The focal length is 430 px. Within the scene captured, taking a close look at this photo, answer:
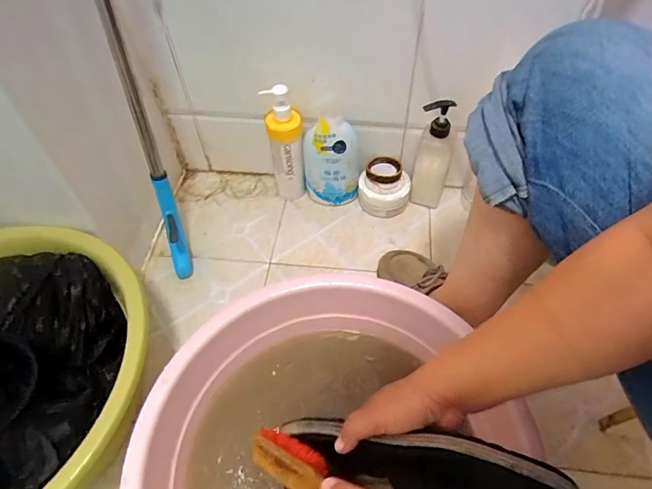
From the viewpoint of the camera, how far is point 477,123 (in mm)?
437

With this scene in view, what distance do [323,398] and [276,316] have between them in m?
0.134

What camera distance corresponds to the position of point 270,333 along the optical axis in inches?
23.01

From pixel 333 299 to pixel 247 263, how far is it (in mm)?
306

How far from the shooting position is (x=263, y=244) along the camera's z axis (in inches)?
34.27

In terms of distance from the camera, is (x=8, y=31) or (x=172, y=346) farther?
(x=172, y=346)

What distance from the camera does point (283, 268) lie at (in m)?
0.823

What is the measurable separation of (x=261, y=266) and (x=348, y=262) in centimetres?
16.8

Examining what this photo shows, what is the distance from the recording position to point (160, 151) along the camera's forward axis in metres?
0.967

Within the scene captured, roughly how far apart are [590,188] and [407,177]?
523mm

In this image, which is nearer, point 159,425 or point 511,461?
point 511,461

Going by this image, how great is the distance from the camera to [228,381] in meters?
0.557

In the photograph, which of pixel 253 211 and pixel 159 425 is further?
pixel 253 211

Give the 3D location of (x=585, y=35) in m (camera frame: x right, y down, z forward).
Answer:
(0.218, -0.175, 0.355)

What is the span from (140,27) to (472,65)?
1.869 feet

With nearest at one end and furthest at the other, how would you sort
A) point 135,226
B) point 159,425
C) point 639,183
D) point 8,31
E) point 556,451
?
point 639,183 → point 159,425 → point 8,31 → point 556,451 → point 135,226

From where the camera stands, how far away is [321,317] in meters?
0.598

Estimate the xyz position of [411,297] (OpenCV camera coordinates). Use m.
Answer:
(0.109, 0.068, 0.546)

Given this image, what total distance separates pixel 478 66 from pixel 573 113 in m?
0.391

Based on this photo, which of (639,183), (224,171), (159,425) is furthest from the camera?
(224,171)

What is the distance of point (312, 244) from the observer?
0.854 metres

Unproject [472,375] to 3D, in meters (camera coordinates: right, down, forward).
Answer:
(0.125, 0.111, 0.361)

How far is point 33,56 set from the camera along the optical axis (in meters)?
0.578
